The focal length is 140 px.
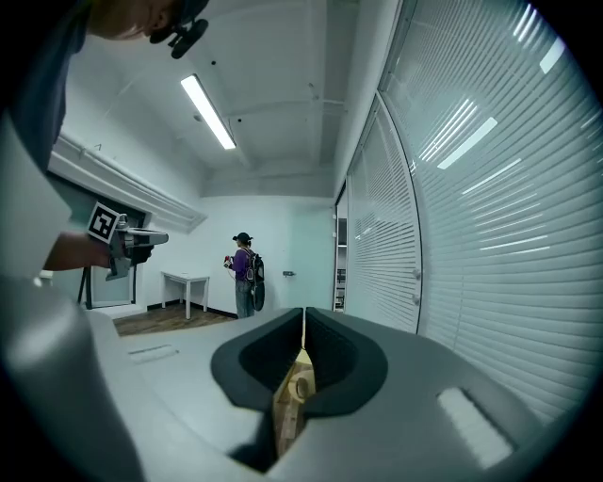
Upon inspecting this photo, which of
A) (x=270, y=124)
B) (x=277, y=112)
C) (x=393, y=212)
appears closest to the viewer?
(x=393, y=212)

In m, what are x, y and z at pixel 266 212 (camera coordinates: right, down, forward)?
(-0.731, -0.502, 2.699)

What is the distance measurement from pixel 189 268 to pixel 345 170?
350.4 cm

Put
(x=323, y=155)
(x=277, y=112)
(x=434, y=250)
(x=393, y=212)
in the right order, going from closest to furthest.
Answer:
(x=434, y=250)
(x=393, y=212)
(x=277, y=112)
(x=323, y=155)

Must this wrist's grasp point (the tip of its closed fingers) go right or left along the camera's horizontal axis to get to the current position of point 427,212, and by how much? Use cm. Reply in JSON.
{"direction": "right", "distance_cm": 49.8}

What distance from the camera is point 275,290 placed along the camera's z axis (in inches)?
94.31

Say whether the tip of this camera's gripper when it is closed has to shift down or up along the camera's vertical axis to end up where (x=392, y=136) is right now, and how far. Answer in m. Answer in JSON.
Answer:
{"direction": "up", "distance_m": 0.650}

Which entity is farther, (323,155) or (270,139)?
(323,155)

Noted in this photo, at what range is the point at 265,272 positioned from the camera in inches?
97.29

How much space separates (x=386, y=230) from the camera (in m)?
0.810

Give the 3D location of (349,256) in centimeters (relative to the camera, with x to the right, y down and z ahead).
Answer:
(50.0, 20.5, 152.9)

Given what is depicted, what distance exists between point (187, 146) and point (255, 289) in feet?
10.723

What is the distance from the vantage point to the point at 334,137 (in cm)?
226.5

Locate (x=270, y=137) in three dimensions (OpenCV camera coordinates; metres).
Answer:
(-0.623, -1.900, 2.343)

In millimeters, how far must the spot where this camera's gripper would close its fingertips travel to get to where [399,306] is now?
745

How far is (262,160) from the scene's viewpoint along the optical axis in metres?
2.979

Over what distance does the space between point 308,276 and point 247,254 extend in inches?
42.57

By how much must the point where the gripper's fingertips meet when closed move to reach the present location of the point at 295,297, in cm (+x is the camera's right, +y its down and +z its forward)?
(-13.8, 96.6, 224.6)

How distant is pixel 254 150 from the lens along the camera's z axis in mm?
2648

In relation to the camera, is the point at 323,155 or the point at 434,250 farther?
the point at 323,155

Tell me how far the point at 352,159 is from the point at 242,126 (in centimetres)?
205.7

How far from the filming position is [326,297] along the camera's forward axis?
2.322m

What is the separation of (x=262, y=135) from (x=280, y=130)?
35.8 centimetres

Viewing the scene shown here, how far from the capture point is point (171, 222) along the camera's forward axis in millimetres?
2301

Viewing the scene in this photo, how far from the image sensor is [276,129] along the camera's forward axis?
2154 millimetres

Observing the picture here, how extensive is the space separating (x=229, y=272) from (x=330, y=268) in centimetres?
189.4
